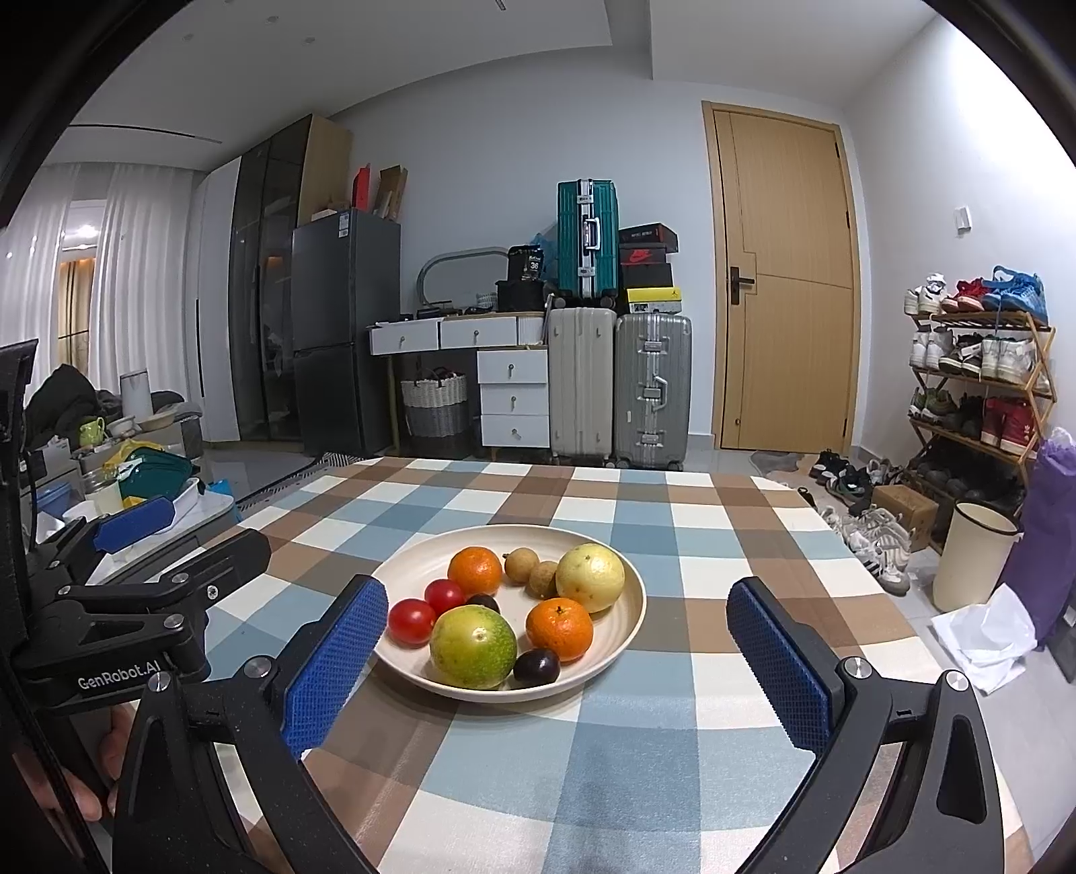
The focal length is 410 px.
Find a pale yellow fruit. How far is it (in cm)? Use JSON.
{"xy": [590, 577], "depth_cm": 28.9}
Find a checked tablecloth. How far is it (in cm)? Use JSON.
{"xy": [606, 753], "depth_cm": 18.8}
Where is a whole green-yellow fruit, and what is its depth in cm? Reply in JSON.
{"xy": [473, 647], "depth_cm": 20.7}
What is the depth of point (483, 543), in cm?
40.0
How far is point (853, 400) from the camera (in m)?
2.658
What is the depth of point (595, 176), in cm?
244.6
